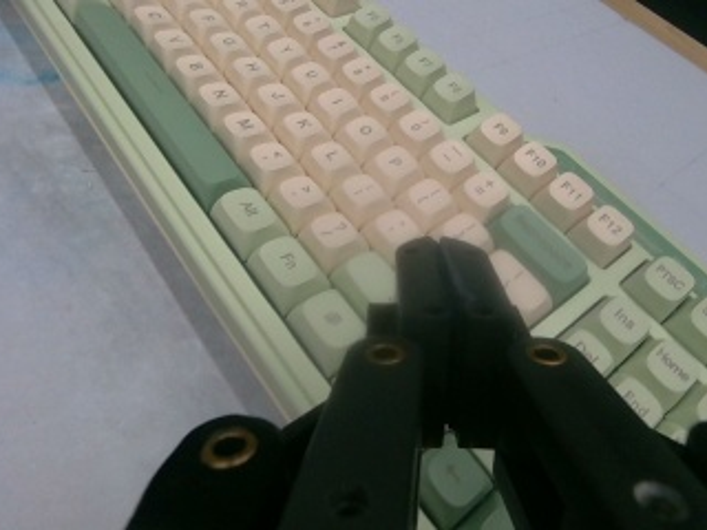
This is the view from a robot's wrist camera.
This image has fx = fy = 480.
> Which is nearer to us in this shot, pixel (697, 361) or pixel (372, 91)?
Pixel (697, 361).
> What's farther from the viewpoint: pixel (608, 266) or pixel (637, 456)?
Pixel (608, 266).
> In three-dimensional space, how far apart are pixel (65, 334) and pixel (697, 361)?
Approximately 20.4 centimetres.
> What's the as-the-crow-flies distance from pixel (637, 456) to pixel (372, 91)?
Approximately 17.3 centimetres.
